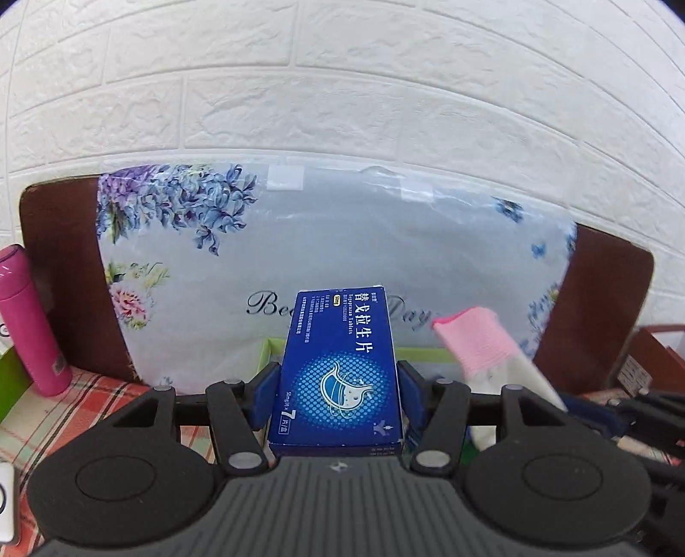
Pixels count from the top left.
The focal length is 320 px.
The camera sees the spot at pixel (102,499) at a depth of 38 millimeters.
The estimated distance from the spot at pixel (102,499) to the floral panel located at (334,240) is 242 millimeters.
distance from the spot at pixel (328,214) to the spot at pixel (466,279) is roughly 141 millimeters
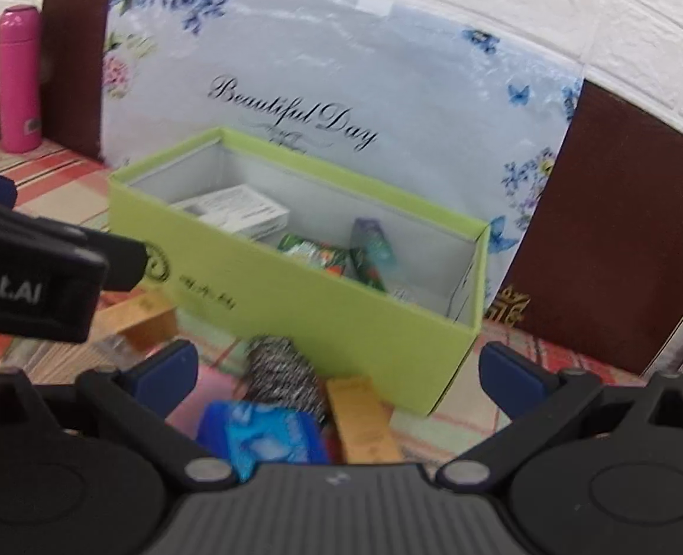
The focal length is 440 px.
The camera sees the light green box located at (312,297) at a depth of 272 millimeters.
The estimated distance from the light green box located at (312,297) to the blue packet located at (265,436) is 103 millimeters.
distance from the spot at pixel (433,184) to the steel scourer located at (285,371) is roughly 213 millimeters
